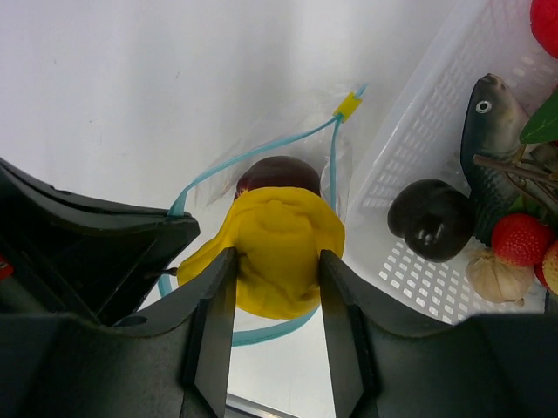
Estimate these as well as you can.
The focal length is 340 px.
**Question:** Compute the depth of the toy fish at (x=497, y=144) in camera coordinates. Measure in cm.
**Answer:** about 24.6 centimetres

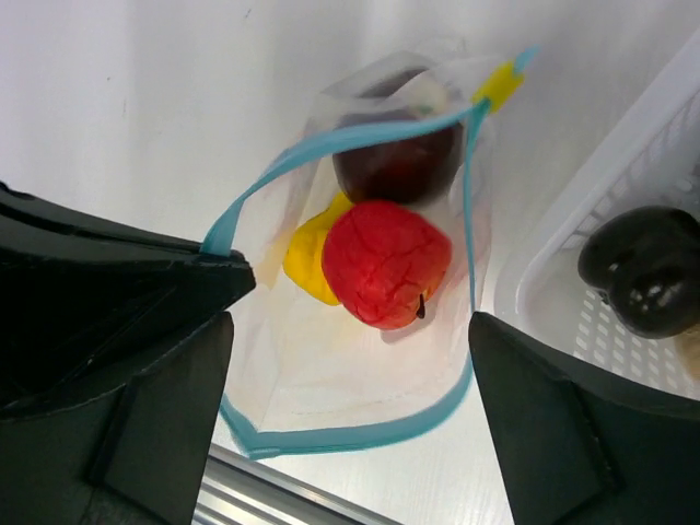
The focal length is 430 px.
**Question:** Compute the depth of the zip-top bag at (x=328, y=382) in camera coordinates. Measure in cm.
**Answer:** about 36.1 centimetres

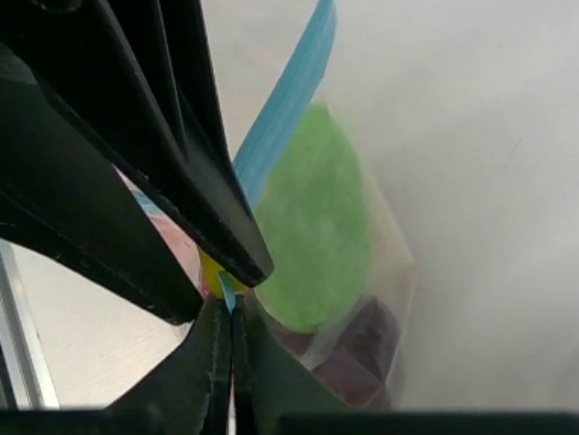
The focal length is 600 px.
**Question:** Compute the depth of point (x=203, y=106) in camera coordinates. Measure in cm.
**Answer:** about 13.5 centimetres

